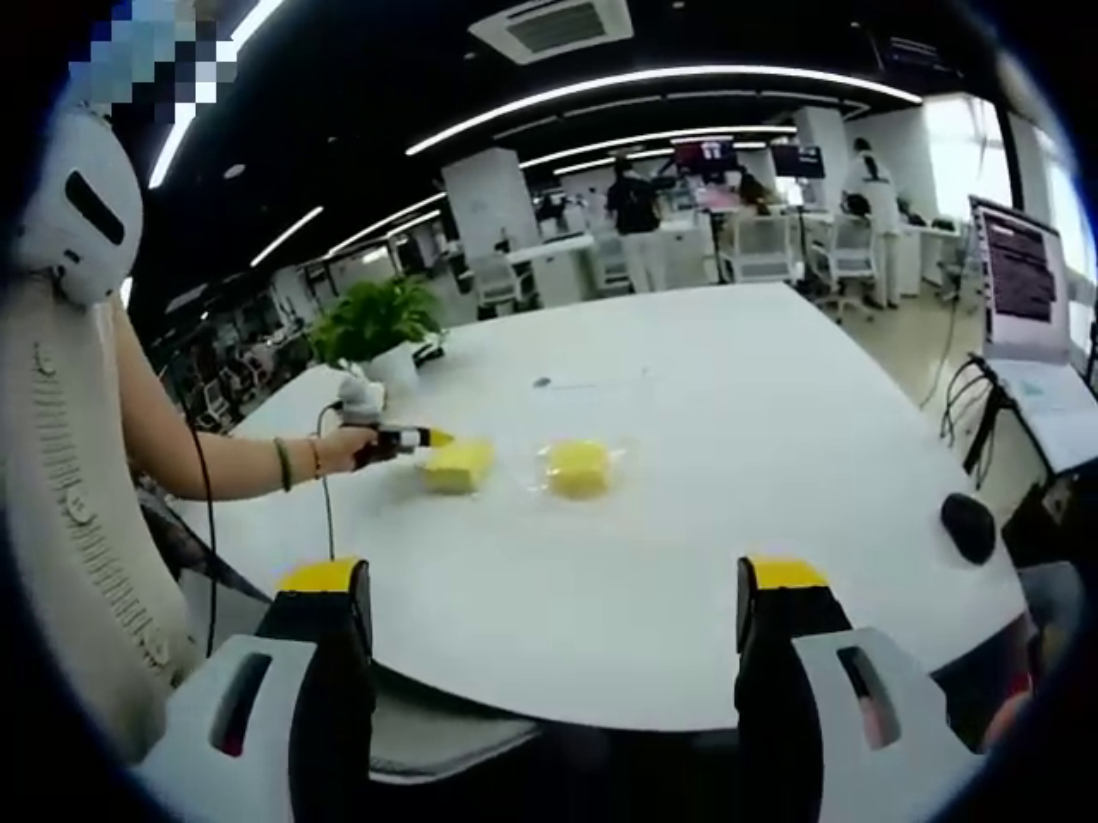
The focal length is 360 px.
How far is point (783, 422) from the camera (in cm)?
45.2
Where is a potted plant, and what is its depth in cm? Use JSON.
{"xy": [374, 324], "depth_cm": 80.9}
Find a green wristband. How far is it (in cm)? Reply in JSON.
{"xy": [280, 444], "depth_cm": 39.8}
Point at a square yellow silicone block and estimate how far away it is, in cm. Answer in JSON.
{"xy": [577, 462], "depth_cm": 45.4}
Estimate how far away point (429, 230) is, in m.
5.236
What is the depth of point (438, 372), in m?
1.006
